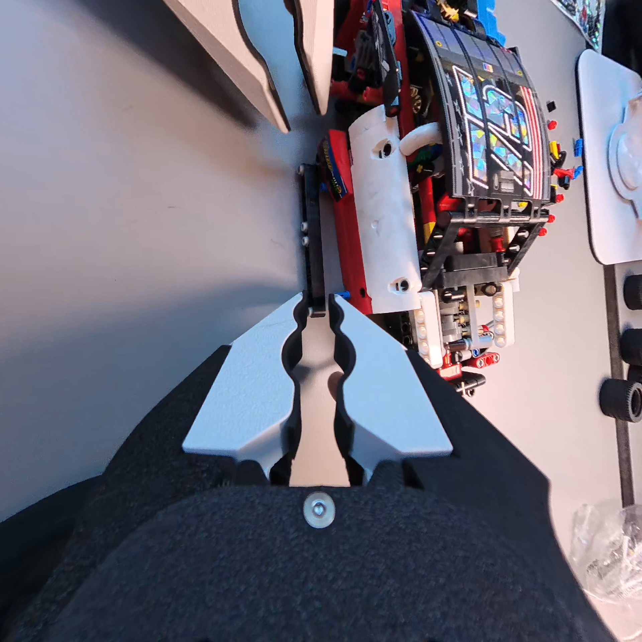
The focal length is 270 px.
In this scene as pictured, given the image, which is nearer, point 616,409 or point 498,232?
point 498,232

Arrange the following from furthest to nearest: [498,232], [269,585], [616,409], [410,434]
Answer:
[616,409]
[498,232]
[410,434]
[269,585]

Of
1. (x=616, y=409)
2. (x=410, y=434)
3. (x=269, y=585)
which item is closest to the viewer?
(x=269, y=585)

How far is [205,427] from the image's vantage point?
6.8cm

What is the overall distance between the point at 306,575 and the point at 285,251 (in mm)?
137

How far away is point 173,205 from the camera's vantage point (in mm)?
129

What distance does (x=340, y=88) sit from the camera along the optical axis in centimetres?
14.7

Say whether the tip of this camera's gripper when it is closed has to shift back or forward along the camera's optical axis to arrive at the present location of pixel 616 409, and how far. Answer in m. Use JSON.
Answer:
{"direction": "forward", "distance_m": 0.132}

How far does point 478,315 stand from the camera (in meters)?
0.164

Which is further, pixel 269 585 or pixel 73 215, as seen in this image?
pixel 73 215

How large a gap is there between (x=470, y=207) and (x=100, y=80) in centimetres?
17.1

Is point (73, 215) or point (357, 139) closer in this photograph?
point (73, 215)

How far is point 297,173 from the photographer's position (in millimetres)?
155

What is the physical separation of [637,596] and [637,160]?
0.440m

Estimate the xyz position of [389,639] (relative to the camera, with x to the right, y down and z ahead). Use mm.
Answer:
(9, 43, 37)

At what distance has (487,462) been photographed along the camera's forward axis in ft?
0.200

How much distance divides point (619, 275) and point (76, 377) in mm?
505

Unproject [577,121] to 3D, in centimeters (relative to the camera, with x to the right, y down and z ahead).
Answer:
(26.9, -20.9, 28.2)

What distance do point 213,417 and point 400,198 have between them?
0.119 metres

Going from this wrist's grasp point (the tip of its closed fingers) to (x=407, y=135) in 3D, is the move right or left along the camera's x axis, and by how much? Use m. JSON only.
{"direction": "right", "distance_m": 0.039}

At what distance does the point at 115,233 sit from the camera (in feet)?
0.394

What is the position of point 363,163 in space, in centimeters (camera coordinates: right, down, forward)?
(2.1, -7.8, 13.3)

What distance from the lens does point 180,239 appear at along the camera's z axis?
13.1 cm

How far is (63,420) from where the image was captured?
0.368ft

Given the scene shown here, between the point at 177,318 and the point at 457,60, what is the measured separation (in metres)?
0.168

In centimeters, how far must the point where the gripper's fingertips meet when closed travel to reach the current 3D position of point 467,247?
8.8

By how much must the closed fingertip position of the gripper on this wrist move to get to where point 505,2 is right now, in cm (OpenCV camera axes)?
(15.9, -26.0, 8.0)
